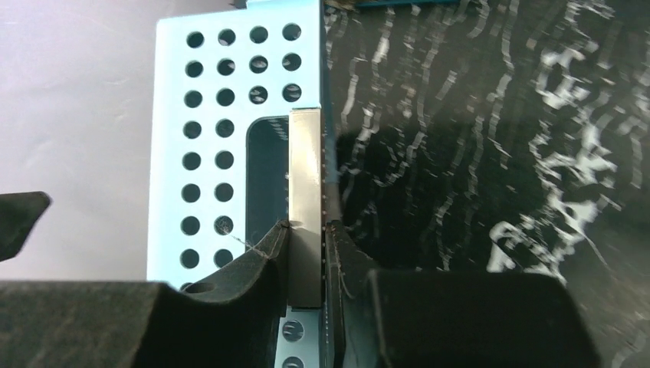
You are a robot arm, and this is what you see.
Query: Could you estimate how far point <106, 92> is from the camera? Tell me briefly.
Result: Relative to the camera, point <106, 92> sits at a depth of 56.3 centimetres.
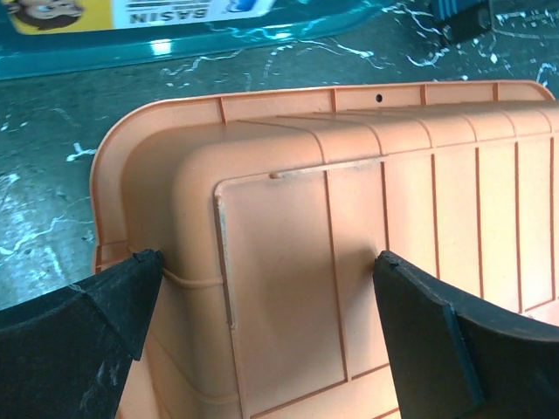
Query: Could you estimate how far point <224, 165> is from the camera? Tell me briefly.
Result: Relative to the camera, point <224, 165> sits at a depth of 12.7 centimetres.
